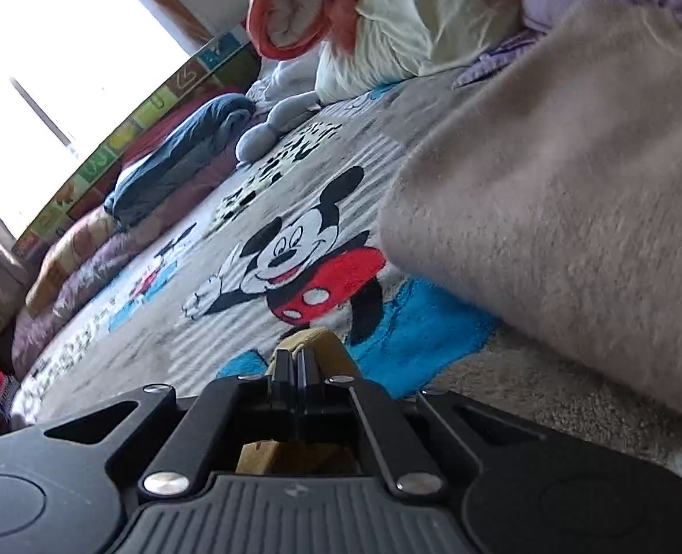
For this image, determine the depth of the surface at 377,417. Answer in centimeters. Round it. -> The depth is 8 centimeters.
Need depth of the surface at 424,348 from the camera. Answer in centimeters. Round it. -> The surface at 424,348 sits about 17 centimeters away.
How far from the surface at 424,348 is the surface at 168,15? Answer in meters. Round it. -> They're about 1.72 meters apart.
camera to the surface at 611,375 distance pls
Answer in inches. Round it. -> Roughly 4 inches from the viewpoint.
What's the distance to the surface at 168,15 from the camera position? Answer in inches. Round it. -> The camera is 53 inches from the surface at 168,15.
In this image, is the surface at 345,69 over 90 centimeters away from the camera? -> No.
